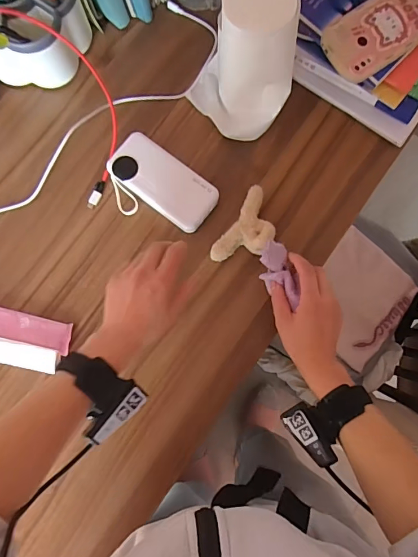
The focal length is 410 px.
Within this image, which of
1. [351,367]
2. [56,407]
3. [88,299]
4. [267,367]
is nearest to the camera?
[56,407]

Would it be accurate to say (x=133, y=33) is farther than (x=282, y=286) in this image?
Yes

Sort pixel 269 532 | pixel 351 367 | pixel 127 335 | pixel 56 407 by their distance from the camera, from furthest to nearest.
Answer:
pixel 351 367 > pixel 127 335 > pixel 56 407 > pixel 269 532

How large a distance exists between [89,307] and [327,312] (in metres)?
0.302

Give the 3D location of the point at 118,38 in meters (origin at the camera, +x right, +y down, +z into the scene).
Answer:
(-0.131, -0.351, 0.612)

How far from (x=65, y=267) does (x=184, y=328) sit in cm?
18.2

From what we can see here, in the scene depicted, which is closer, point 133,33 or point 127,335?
point 127,335

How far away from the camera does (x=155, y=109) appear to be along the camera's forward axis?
0.590m

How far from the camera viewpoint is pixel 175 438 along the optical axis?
0.522m

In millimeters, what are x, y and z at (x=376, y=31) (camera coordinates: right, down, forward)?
(216, -317, 525)

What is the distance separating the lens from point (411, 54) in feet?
1.794

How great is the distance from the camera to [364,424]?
0.411 meters

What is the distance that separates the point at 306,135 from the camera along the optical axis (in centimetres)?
58.1

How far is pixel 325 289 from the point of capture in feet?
1.544

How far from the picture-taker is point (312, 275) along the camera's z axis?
0.471 metres

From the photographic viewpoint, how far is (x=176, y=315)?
1.774 ft

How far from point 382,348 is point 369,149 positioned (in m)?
0.410

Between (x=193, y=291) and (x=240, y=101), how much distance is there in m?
0.253

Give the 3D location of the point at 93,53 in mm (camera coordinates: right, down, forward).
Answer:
(-166, -324, 603)

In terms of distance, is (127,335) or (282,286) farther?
(282,286)

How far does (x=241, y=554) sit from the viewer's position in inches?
10.44

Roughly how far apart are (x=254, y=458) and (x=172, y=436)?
32.1 centimetres

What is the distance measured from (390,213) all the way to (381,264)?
2.309ft
